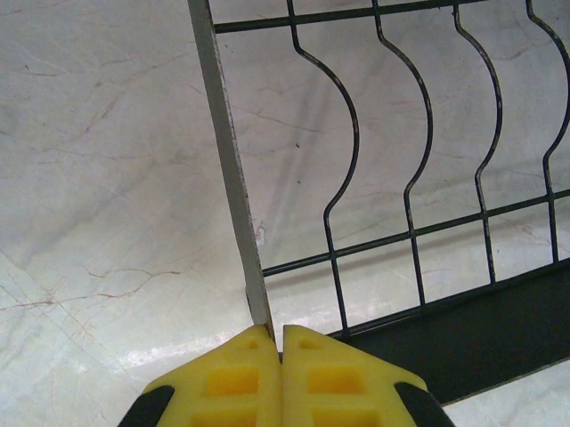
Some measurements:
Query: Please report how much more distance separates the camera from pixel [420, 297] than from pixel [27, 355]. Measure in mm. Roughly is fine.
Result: 37 mm
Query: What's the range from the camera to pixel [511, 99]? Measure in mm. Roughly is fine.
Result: 177 mm
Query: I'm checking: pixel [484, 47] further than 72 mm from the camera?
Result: yes
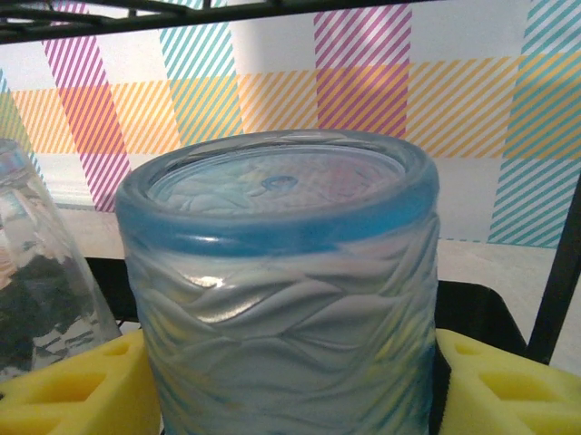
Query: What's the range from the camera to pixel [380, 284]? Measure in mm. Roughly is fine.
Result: 66 mm
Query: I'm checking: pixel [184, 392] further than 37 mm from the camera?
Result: yes
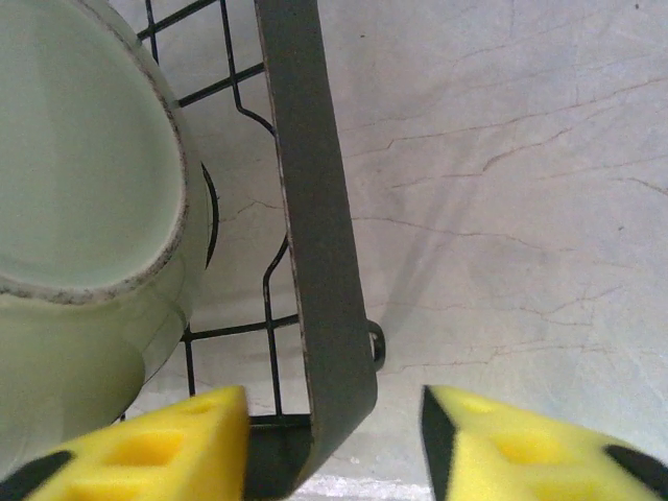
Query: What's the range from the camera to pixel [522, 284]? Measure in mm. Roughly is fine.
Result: 133 mm
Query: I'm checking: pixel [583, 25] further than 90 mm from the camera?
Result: yes
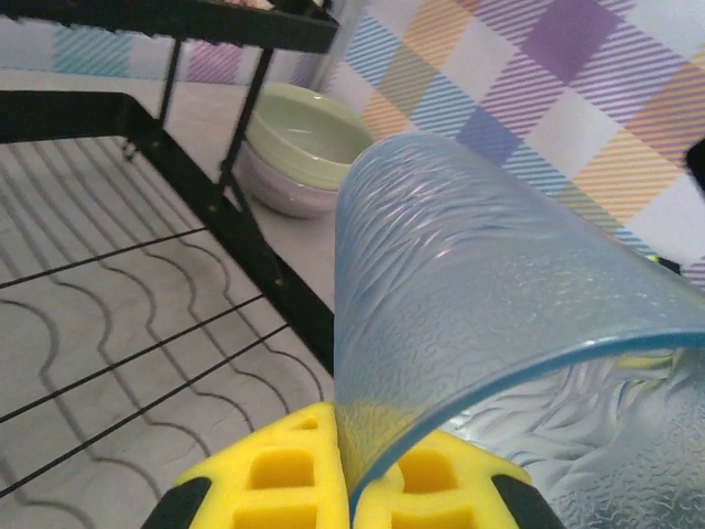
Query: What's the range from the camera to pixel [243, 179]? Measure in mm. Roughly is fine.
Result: 486 mm
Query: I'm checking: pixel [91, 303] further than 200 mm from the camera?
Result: yes
